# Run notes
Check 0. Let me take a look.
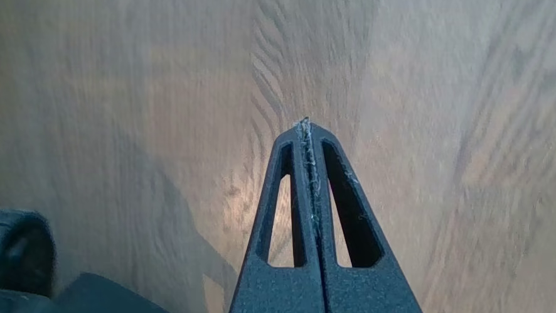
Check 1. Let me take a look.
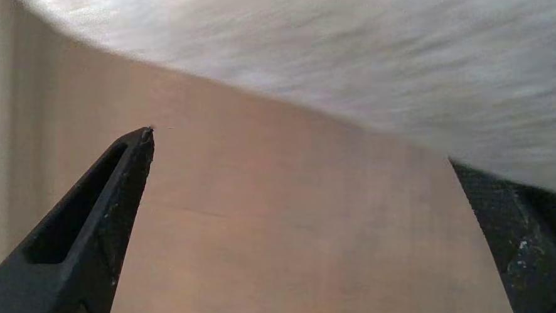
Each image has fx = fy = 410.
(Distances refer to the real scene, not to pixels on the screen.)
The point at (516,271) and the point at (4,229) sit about 0.60 m from each other.
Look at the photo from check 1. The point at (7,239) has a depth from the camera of 0.52 m.
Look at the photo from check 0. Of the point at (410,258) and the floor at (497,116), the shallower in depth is the floor at (497,116).
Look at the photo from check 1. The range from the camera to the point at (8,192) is 0.52 m.
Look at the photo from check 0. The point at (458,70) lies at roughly 0.44 m from the camera.
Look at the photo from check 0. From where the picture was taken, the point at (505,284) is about 0.53 m away.
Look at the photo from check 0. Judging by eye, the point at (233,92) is 0.46 m from the camera.
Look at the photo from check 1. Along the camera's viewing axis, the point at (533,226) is 0.08 m out.
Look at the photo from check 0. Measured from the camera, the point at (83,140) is 0.48 m away.
